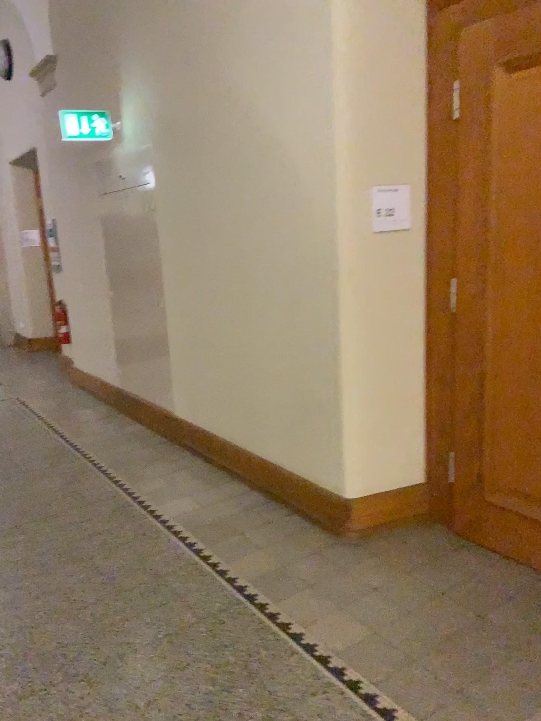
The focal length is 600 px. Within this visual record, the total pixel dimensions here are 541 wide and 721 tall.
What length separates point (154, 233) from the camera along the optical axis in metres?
4.48

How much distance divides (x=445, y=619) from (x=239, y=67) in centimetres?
287

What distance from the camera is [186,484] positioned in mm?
3775

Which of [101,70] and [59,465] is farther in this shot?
[101,70]

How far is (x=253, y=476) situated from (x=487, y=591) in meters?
1.58

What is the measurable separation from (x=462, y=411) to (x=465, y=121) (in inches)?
52.9

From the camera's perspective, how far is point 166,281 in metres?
4.45

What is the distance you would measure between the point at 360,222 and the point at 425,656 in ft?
5.92

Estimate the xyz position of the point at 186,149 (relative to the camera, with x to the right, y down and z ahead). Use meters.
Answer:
(-0.54, -1.32, 3.87)

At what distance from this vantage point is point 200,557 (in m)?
2.90

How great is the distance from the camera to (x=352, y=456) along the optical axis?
294 cm

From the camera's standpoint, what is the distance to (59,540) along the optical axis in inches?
123

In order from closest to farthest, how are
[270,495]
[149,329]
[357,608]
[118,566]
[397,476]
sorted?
[357,608], [118,566], [397,476], [270,495], [149,329]

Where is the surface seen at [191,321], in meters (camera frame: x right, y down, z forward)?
(-0.55, -0.22, 4.20)

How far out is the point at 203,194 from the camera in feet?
12.4

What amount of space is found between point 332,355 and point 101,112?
3.19 m

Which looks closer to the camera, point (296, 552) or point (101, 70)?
point (296, 552)

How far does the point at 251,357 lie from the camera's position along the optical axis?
3617mm

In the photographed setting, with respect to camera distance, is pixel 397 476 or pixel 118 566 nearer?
pixel 118 566

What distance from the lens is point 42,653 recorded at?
90.2 inches

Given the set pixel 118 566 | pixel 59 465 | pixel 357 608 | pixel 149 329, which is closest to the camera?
pixel 357 608

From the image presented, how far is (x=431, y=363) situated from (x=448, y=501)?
2.38ft

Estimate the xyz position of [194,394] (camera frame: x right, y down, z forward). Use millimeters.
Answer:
(-544, 303, 4344)
